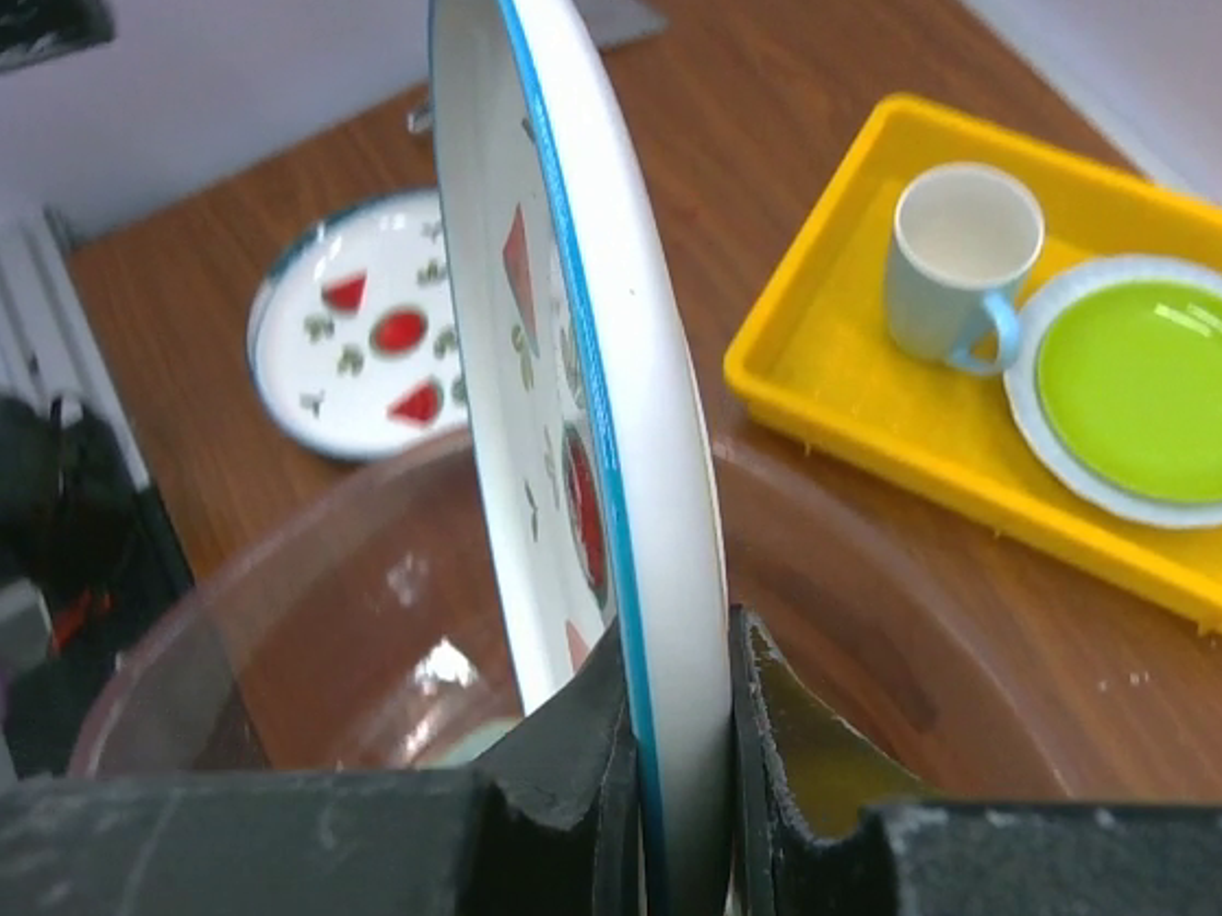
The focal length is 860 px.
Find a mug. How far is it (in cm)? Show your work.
Location: (967, 228)
Edges: (937, 360), (983, 164)
Span in pixels = √((983 − 937)² + (360 − 164)²) = 201 px
Physical span ≈ 11.4 cm
Distance from the camera = focal length × physical span ÷ span in pixels = 860 × 11.4 ÷ 201 = 48.8 cm
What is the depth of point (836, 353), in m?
0.57
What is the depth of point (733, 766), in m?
0.10
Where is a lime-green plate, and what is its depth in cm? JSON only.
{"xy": [1170, 385], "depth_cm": 50.8}
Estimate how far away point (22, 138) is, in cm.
59.1
